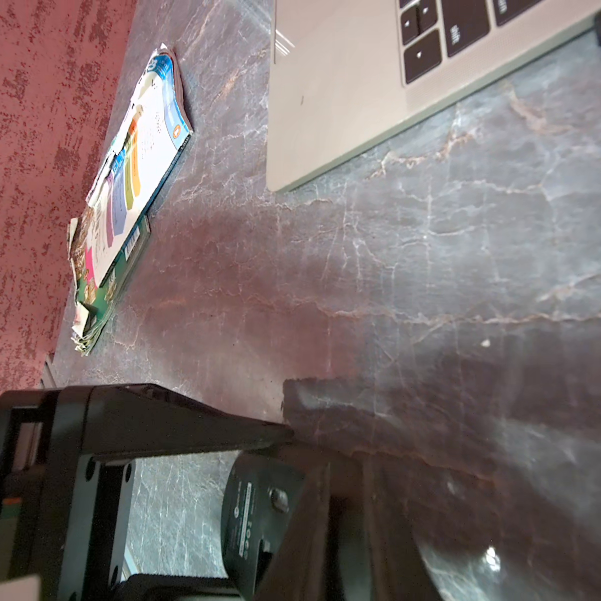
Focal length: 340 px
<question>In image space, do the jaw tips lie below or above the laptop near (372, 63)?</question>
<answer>The jaw tips appear below the laptop near (372, 63) in the image.</answer>
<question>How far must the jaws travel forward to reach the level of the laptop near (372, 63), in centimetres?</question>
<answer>12.4 centimetres ahead.</answer>
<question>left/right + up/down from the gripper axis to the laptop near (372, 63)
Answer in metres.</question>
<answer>Move 0.013 metres right and 0.107 metres up.</answer>
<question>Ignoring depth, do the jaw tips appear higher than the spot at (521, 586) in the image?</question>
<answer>Yes.</answer>
